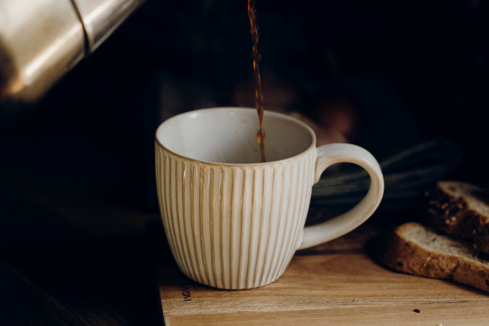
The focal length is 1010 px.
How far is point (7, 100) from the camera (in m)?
0.44
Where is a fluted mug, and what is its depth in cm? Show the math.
Position in the image: (246, 193)
Edge pixels: (159, 196), (383, 187)
Size in the image = sqrt((383 - 159)^2 + (196 - 187)^2) = 224 px
Real size ≈ 12.3 cm
Distance from the camera = focal length * real size / size in the image = 1010 * 12.3 / 224 = 55.5 cm
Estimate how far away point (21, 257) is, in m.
0.61
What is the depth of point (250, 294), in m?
0.56
